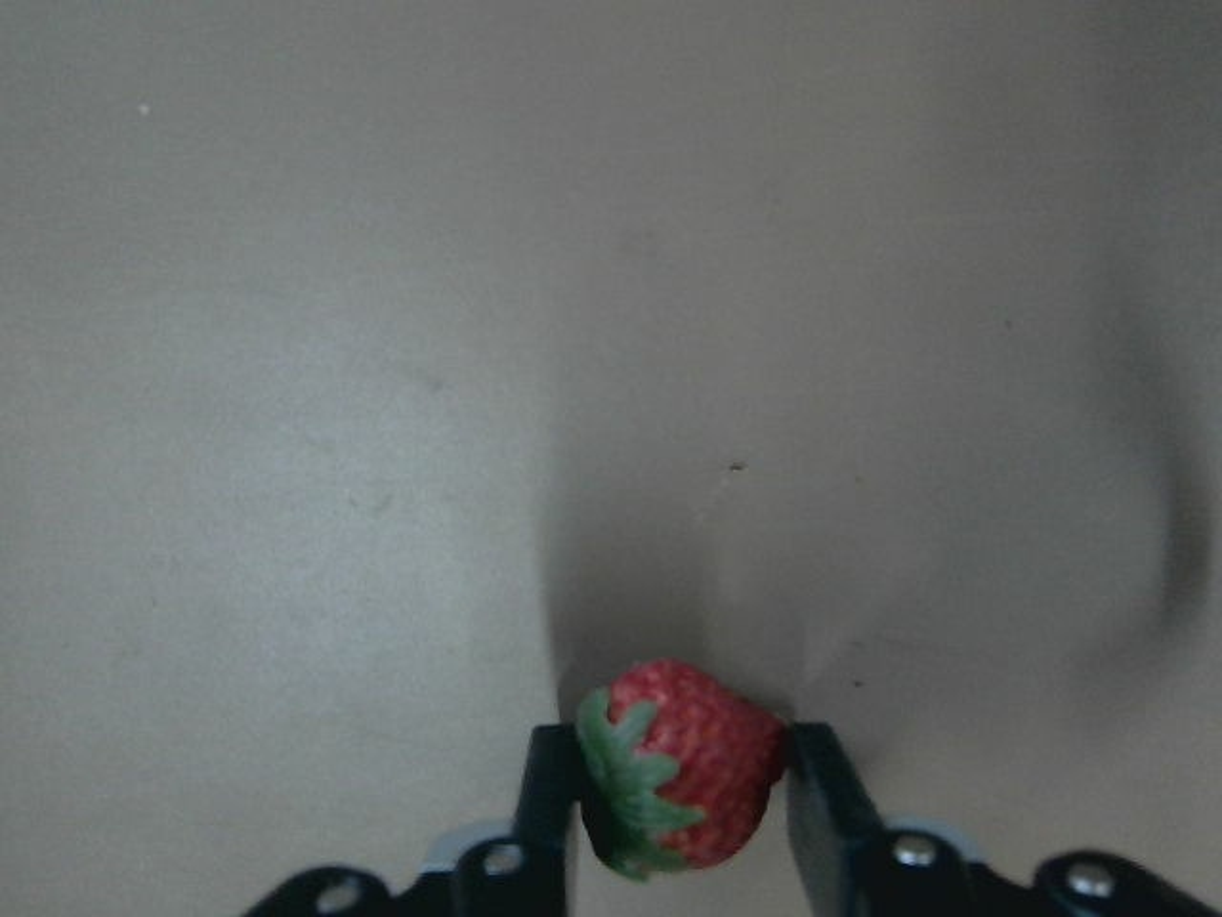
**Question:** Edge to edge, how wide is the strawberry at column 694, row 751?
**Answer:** 1.3 in

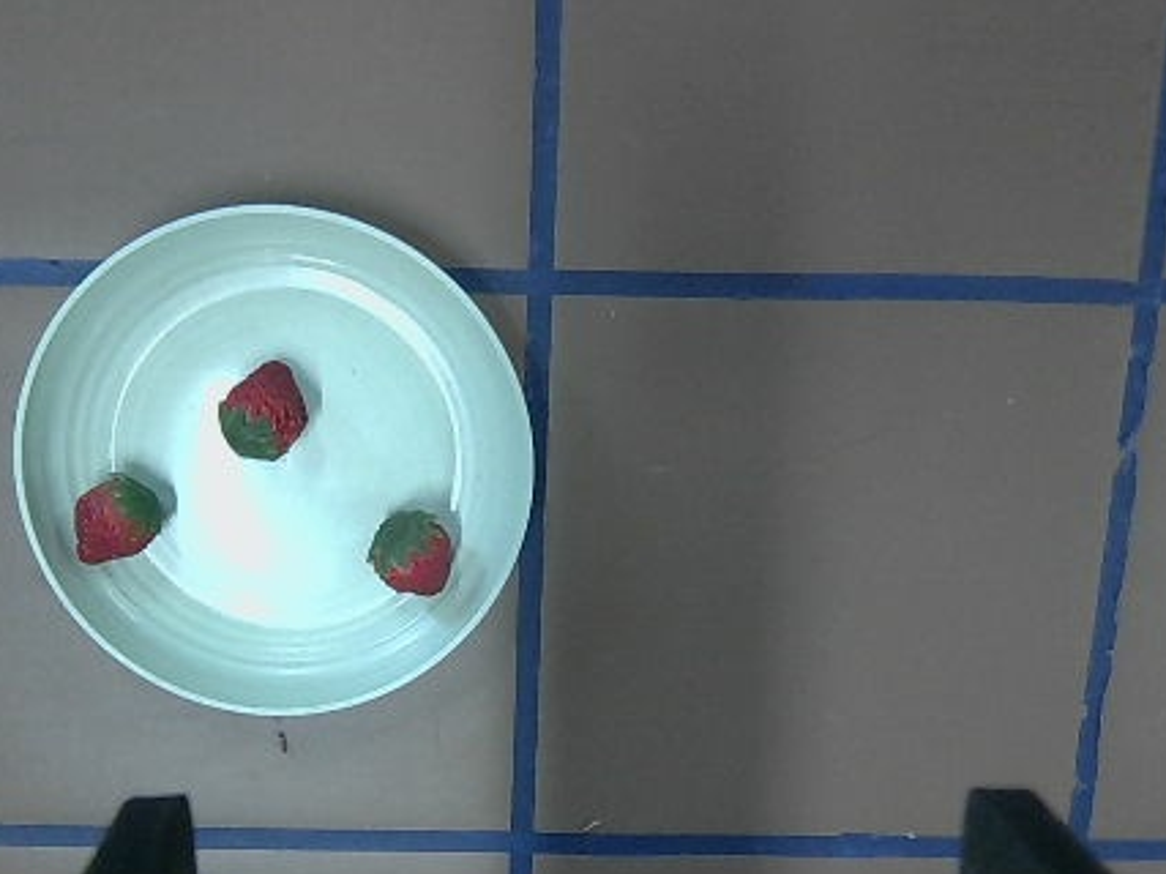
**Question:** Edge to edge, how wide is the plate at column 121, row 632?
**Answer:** 7.7 in

